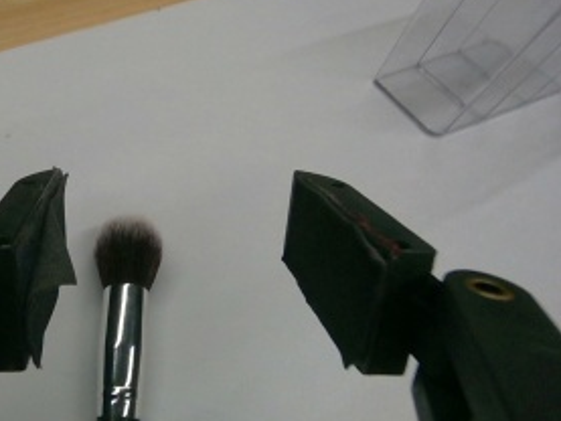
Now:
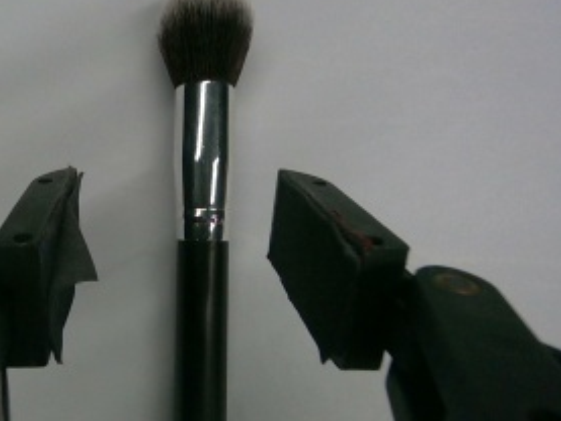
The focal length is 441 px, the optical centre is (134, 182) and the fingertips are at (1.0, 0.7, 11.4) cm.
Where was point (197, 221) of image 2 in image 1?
[114, 398]
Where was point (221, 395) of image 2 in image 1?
out of view
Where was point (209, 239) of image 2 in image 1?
[124, 416]
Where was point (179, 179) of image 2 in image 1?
[101, 363]
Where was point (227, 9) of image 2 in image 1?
[142, 234]
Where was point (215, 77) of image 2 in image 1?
[133, 282]
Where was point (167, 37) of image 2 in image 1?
[99, 252]
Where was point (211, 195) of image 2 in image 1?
[127, 376]
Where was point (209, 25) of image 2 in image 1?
[129, 244]
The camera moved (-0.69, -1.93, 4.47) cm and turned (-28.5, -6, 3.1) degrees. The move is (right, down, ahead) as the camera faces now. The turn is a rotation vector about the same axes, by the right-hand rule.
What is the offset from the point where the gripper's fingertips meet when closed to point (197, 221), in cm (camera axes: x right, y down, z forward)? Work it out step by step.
Same point in image 1: (114, 398)
Lens distortion: small
Without the rotation = (114, 398) rotated by (28.5, 6, -3.1) degrees = (166, 163)
Parallax in y = 163 - 221 = -58 px
Pixels from centre = 163 - 182 = -19 px
Depth = (focal length * move down - pixels from centre * move ahead) / parallax = (441 * (-1.93) - (-19) * 4.47) / (-58) = (-851.13 - (-84.93)) / (-58) = -766.2 / (-58) = 13.2 cm
Right of the camera = (x - centre x) * depth / focal length = (197 - 134) * 13.2 / 441 = 1.9 cm
Down from the camera = (y - centre y) * depth / focal length = (221 - 182) * 13.2 / 441 = 1.2 cm
From the fingertips = (right, down, depth) - fingertips = (1.9, 1.2, 13.2) - (1.0, 0.7, 11.4) = (0.9, 0.5, 1.8) cm
Between the fingers? no
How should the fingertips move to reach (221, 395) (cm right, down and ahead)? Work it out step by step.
Same point in image 1: out of view, so can't triangulate
Depth: about 13.7 cm
Right of the camera = (x - centre x) * depth / focal length = (221 - 134) * 13.7 / 441 = 2.7 cm
Down from the camera = (y - centre y) * depth / focal length = (395 - 182) * 13.7 / 441 = 6.6 cm
From the fingertips = (right, down, depth) - fingertips = (2.7, 6.6, 13.7) - (1.0, 0.7, 11.4) = (1.7, 5.9, 2.3) cm
Between the fingers? no
